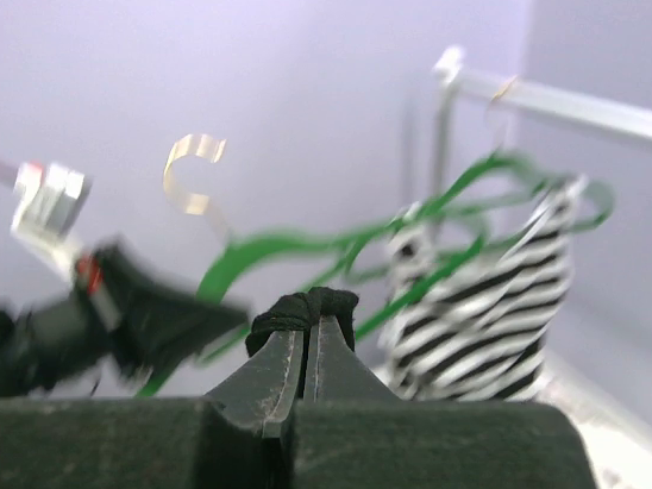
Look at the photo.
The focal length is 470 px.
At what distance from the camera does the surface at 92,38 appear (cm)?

Approx. 50.2 centimeters.

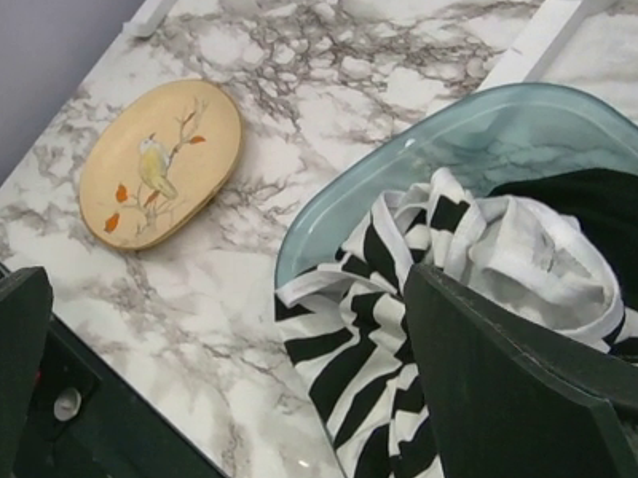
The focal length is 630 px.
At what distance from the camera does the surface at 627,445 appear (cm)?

Approx. 6.7 centimeters.

